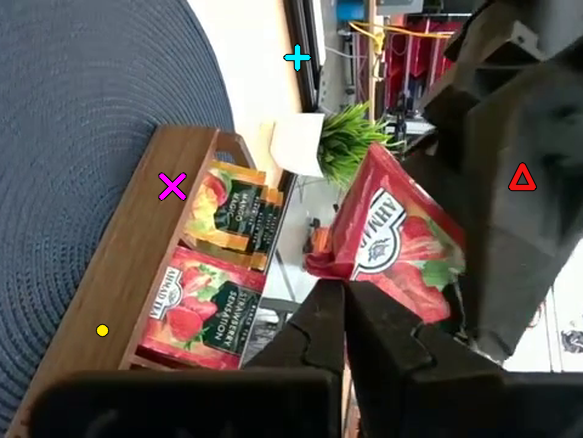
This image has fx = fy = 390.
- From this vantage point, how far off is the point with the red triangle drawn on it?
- approximately 11.0 centimeters
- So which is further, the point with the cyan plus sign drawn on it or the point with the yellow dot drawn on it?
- the point with the cyan plus sign drawn on it
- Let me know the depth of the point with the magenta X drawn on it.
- approximately 26.0 centimeters
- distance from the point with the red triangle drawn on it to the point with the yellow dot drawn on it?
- approximately 21.6 centimeters
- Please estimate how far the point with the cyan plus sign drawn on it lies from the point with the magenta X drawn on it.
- approximately 40.3 centimeters
